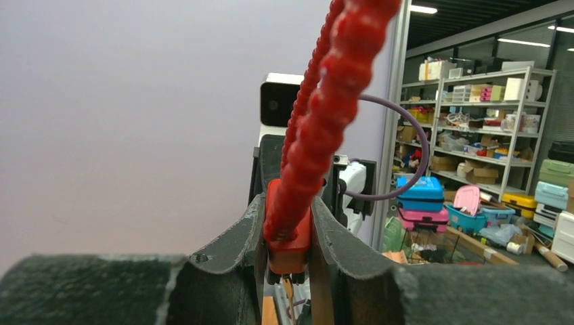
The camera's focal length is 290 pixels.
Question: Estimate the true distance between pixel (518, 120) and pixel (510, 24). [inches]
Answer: 60

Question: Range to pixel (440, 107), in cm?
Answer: 482

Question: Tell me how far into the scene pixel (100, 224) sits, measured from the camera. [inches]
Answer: 28

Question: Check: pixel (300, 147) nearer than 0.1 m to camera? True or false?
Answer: true

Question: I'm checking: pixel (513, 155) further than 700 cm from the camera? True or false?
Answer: false

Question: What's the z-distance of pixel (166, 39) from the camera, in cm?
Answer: 67

